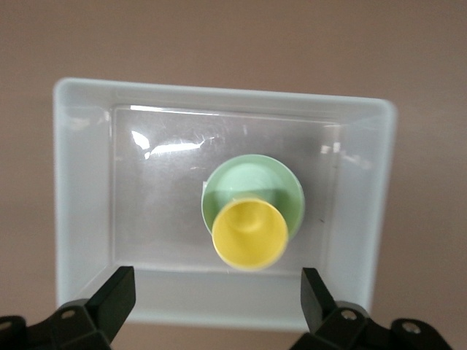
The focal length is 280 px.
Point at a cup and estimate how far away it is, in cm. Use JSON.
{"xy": [266, 203], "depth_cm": 28.6}
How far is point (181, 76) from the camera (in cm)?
35.4
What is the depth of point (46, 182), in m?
0.37
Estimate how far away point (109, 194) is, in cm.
36.7
